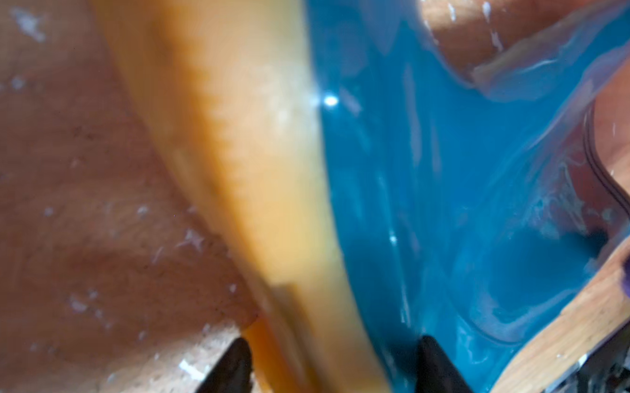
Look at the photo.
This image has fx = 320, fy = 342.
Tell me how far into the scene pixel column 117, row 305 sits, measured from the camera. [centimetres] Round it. 10cm
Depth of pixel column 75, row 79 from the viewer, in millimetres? 90mm
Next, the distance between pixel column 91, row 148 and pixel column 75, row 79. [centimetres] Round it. 2cm
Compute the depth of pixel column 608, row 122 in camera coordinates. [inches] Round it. 9in
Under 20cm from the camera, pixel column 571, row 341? no
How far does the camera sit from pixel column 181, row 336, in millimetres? 116mm
